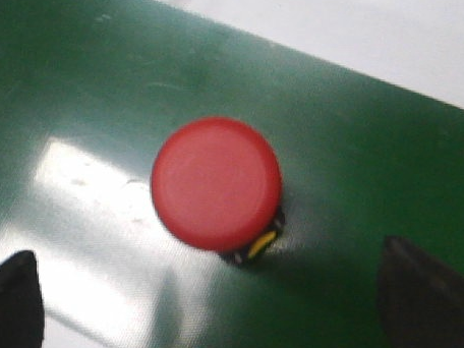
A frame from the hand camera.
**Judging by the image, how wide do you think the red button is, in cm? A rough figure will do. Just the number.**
3

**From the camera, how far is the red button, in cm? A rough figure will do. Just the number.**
12

